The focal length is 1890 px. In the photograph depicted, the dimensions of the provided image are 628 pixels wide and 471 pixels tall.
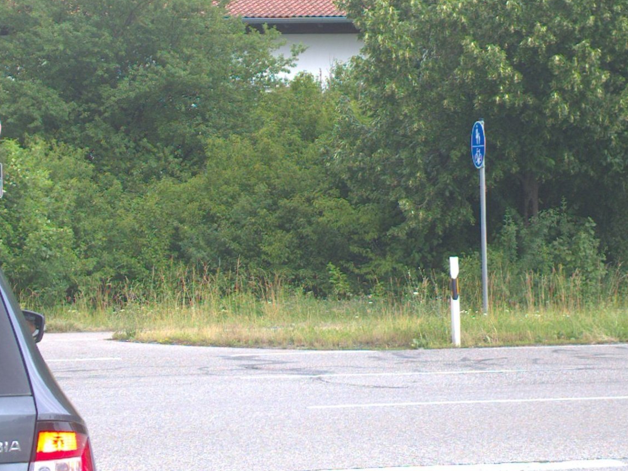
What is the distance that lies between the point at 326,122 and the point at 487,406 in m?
22.4

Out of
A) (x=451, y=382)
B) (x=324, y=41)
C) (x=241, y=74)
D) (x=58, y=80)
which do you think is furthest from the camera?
(x=324, y=41)

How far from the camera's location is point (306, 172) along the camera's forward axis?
3284 cm

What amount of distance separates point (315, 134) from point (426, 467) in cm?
2576

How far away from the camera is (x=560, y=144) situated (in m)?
29.8

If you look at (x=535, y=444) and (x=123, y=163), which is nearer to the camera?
(x=535, y=444)

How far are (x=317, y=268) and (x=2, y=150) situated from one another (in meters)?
5.93

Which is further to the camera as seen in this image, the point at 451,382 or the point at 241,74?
the point at 241,74

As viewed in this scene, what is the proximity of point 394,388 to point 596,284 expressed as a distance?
1459 cm

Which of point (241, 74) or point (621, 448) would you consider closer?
point (621, 448)

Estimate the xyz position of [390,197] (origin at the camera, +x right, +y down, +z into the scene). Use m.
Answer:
(1.30, -0.65, 32.30)

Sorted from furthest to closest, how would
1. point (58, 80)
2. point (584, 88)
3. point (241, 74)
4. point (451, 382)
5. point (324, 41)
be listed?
1. point (324, 41)
2. point (241, 74)
3. point (58, 80)
4. point (584, 88)
5. point (451, 382)

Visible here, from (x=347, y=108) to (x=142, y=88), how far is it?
13.7 feet

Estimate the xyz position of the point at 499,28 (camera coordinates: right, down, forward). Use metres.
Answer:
(2.90, -3.21, 29.58)

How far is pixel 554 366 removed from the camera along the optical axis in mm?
18230

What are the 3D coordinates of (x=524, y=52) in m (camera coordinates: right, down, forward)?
(3.27, -2.83, 29.48)

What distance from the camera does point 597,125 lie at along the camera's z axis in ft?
96.3

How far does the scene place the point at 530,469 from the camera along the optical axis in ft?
33.2

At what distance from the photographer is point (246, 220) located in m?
33.3

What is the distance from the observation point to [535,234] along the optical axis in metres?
30.8

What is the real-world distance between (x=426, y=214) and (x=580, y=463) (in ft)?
64.3

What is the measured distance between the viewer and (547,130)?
1167 inches

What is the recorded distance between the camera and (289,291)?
93.4ft
